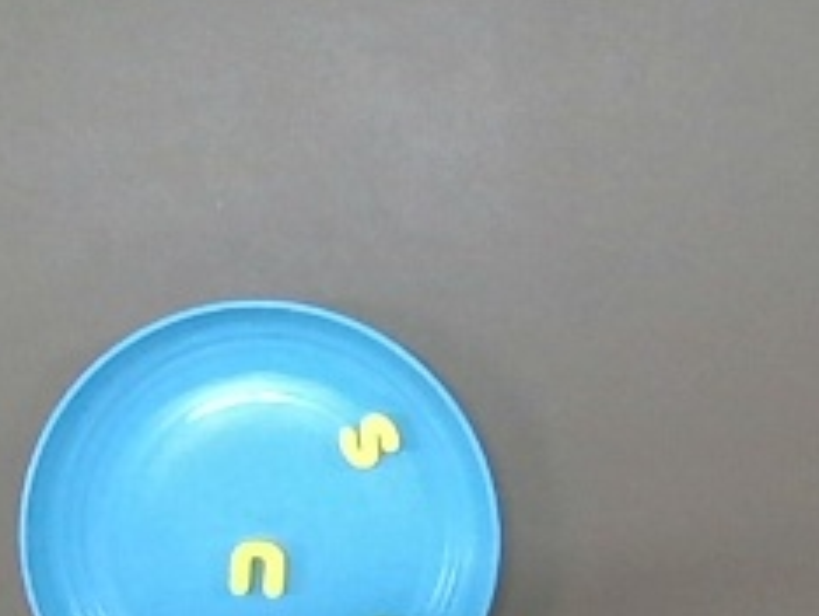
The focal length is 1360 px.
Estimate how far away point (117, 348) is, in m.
0.553
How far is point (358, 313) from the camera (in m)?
0.573
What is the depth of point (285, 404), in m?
0.573
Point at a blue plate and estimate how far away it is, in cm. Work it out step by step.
Position in the image: (260, 568)
Endpoints: (22, 537), (498, 537)
Size in pixels = 498 - 22 = 476 px
Actual size ≈ 19.7 cm
Distance from the camera = focal length · actual size / size in pixels = 1360 · 19.7 / 476 = 56.3 cm
